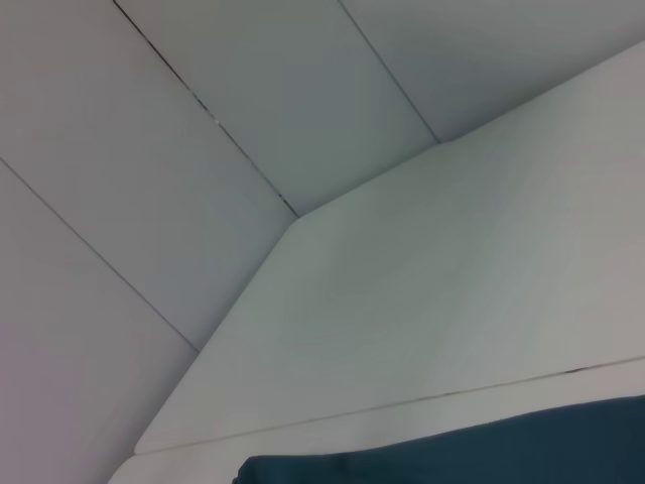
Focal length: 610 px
Report the point-to-point distance between the pale panelled wall @ (202,152) and the shirt @ (484,448).
a: 33.4 cm
b: 20.7 cm
c: 54.0 cm
d: 87.2 cm
-> d
Guess how far the pale panelled wall @ (202,152) is from the lens.
a: 209.8 cm
b: 117.4 cm
-> b
closer to camera: the shirt @ (484,448) or point (559,33)?
a: point (559,33)
b: the shirt @ (484,448)
-> b
Point (125,180) or point (44,329), which one's closer?
a: point (125,180)
b: point (44,329)
-> b
Please report the distance between the lens and point (153,139).
a: 62.8 cm
b: 110.9 cm
-> b
Distance between point (125,180) and point (153,139) please
a: 5.9 cm
b: 3.4 cm
c: 17.6 cm
d: 10.2 cm
-> d
